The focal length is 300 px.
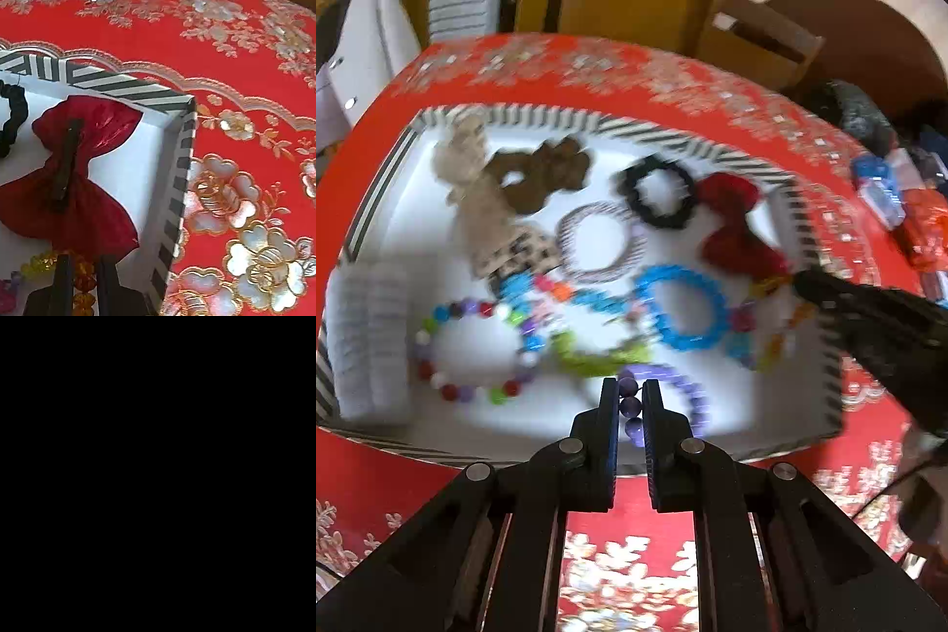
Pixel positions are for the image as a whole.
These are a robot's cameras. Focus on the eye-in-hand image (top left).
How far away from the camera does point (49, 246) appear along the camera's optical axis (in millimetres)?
149

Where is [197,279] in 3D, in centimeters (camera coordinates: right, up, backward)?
(2.5, -6.6, -16.0)

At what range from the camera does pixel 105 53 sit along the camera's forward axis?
0.794 ft

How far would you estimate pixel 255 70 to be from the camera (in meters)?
0.27

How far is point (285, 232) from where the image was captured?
18.8 centimetres

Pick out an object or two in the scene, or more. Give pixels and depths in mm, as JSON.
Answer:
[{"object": "red bow clip", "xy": [70, 173], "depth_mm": 155}]

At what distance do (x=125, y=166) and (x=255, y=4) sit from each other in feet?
1.05

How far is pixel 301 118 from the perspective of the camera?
252 millimetres

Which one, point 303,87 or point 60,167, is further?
point 303,87

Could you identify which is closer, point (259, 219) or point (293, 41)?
point (259, 219)

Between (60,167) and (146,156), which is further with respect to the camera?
(146,156)

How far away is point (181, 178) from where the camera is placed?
154 millimetres

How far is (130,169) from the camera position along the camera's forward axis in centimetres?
18.4

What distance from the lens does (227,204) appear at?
19.0 cm

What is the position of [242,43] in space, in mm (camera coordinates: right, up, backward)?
(93, 117, -294)

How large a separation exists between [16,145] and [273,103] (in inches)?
8.27

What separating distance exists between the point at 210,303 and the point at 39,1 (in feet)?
1.03

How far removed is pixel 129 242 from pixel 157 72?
0.473 ft
